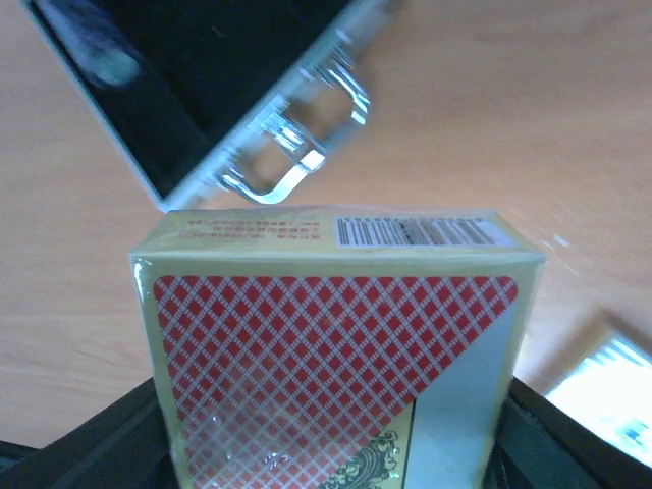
The camera is separated from pixel [403, 236] by 6.7 centimetres.
Pixel [317, 126] lies at roughly 25.8 centimetres from the camera.
Comparing how far pixel [337, 457] and pixel [63, 391] are from the camera, the farther is pixel [63, 391].
The distance separating pixel [365, 279] and pixel [317, 126] is roughly 21.3 centimetres.
Seen from the camera, pixel [215, 324] lies at a depth of 6.3 centimetres.
The depth of pixel [309, 44] is 22.6 centimetres.
Pixel [215, 324] lies at a distance from pixel [337, 457] of about 3.6 centimetres.
